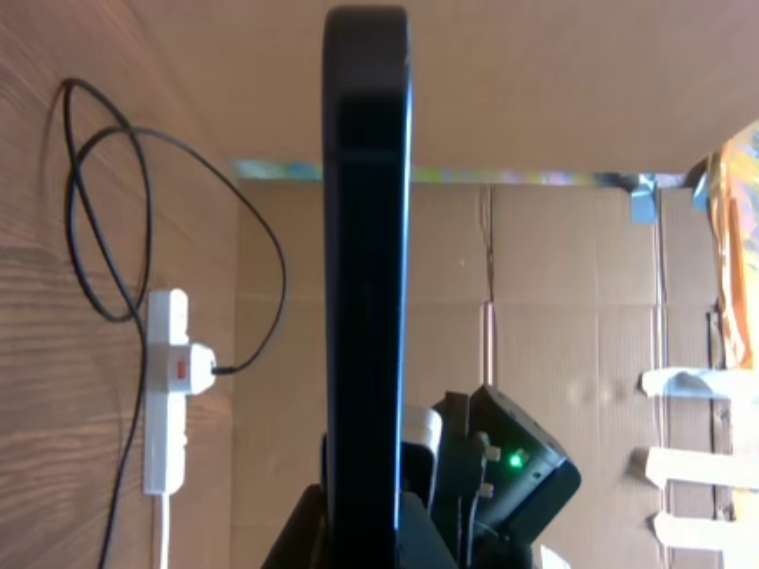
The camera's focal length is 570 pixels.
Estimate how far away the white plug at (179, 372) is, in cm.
59.0
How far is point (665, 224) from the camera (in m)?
0.999
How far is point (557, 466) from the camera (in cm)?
29.2
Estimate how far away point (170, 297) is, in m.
0.570
